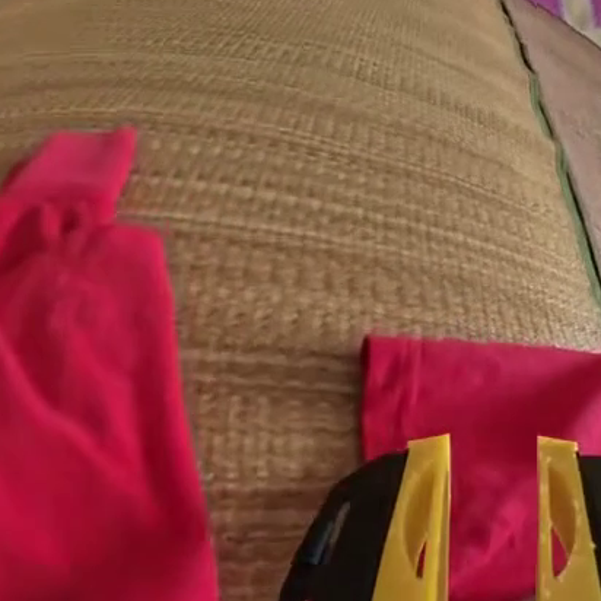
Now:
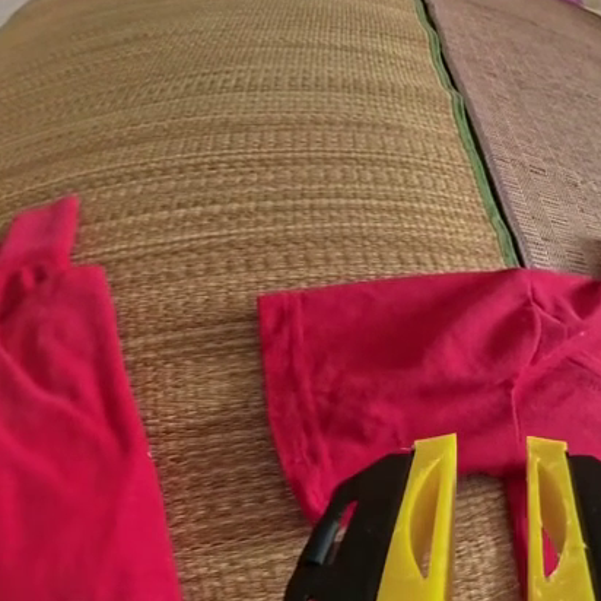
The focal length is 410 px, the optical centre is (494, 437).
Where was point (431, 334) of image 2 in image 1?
[560, 421]
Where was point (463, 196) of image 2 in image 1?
[570, 261]
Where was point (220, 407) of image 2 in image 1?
[303, 473]
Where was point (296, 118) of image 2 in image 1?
[408, 127]
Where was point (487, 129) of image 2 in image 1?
[584, 192]
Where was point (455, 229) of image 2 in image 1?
[566, 298]
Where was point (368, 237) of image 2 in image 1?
[487, 287]
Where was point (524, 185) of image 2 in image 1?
out of view
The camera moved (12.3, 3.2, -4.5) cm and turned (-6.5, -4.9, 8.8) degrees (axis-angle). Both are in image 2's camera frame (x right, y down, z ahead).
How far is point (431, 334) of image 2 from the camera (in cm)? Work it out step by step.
Match in image 1: (560, 421)
Lens distortion: small
Without the rotation = (560, 421) rotated by (6.5, 4.9, -8.8) degrees = (591, 360)
Shift in x = 591 - 431 = 160 px
Pixels from centre = 591 - 494 = 97 px
Depth = (focal length × move right - pixels from centre × move ahead) / shift = (410 × 12.3 - 97 × (-4.5)) / 160 = (5043 - (-436.5)) / 160 = 5479.5 / 160 = 34.2 cm
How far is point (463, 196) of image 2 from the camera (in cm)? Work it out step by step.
Match in image 1: (570, 261)
Lens distortion: too large to triangulate
Estimated depth ≈ 44.6 cm
